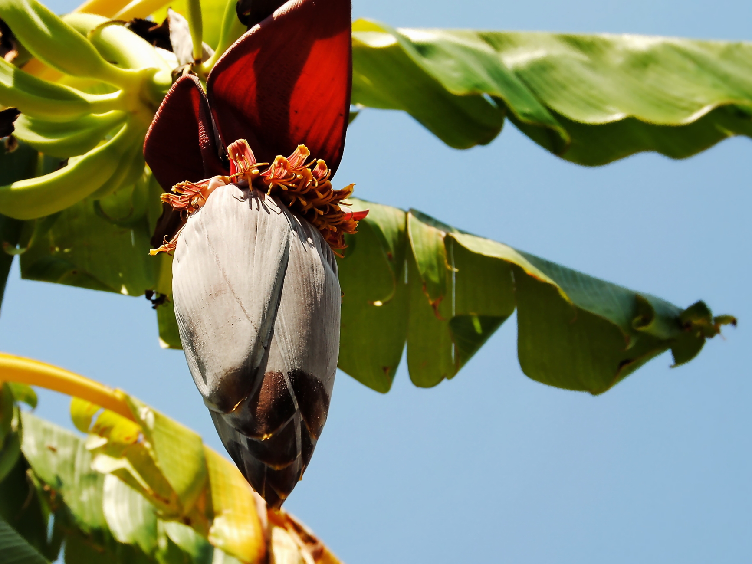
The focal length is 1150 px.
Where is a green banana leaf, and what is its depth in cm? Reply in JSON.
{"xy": [423, 300], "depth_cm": 111.4}
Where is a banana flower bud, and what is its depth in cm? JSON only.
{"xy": [261, 229], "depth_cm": 58.8}
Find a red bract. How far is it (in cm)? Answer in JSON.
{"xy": [265, 90], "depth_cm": 64.6}
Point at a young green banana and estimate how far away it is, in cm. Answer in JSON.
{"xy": [24, 86], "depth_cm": 77.7}
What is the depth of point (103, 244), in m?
1.092
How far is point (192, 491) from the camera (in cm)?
112.9
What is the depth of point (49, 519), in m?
1.499
